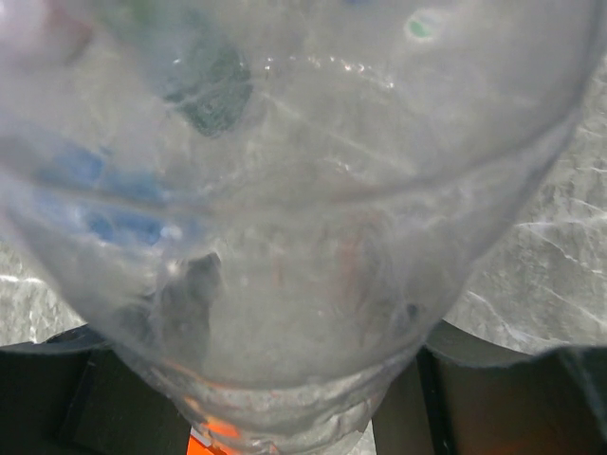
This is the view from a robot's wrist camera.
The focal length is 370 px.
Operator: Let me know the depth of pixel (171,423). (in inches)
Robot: Approximately 3.9 in.
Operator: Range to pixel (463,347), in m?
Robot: Approximately 0.075 m.
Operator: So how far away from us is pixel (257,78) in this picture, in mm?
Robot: Approximately 306 mm.
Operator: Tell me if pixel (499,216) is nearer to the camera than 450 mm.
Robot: Yes.
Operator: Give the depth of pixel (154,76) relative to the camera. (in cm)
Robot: Approximately 31.0 cm.
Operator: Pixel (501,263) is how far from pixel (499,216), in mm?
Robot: Approximately 30 mm.
